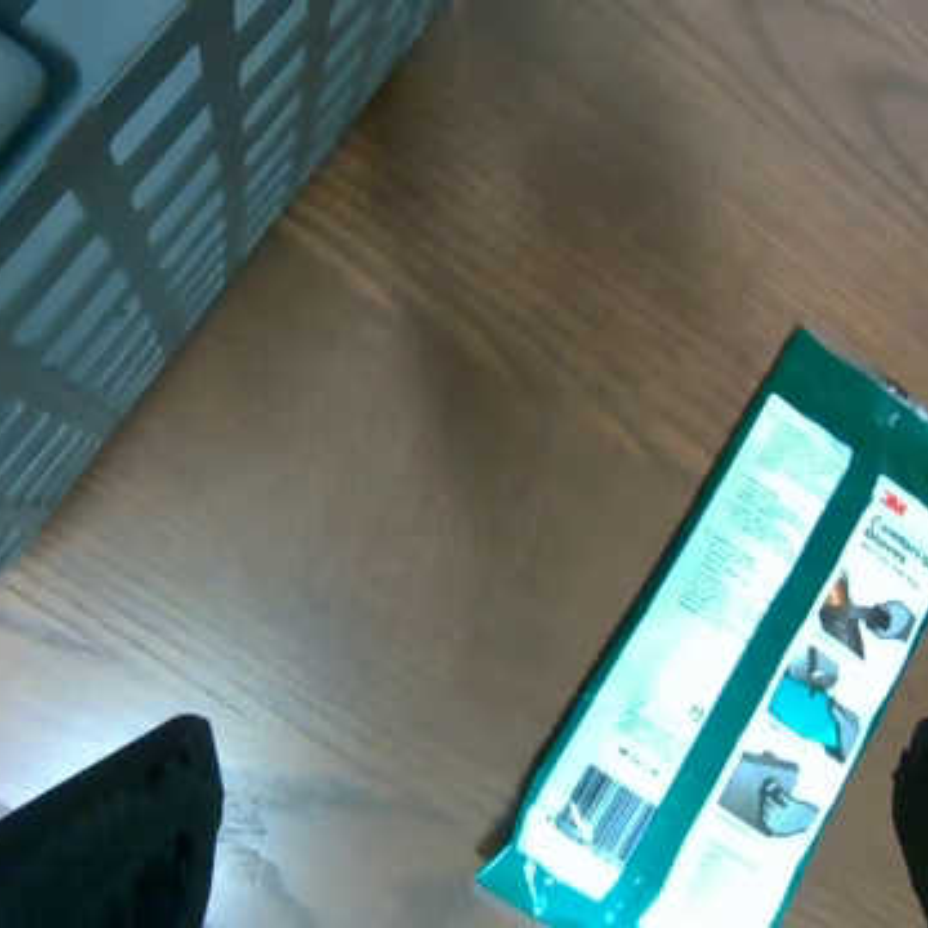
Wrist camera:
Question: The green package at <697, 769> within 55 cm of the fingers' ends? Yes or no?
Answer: Yes.

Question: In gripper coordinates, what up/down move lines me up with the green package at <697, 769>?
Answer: Down 21.4 cm.

